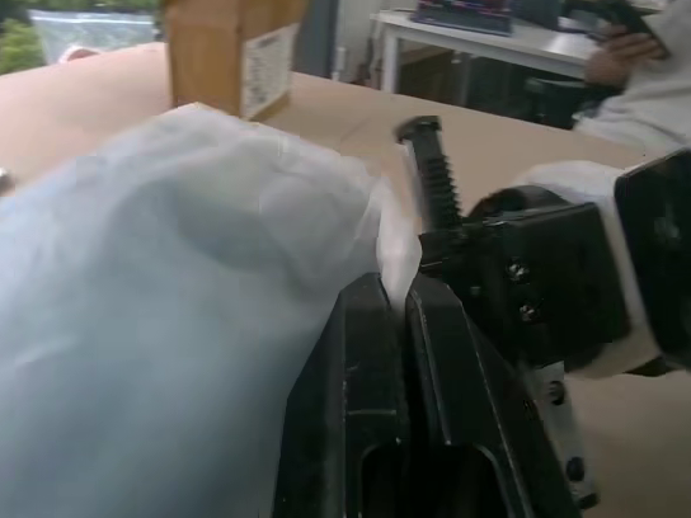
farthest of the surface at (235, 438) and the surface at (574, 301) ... the surface at (574, 301)
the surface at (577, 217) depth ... 13.1 cm
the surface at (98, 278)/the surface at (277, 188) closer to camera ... the surface at (98, 278)
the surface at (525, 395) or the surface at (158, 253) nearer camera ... the surface at (525, 395)
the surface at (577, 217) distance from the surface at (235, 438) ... 10.3 cm
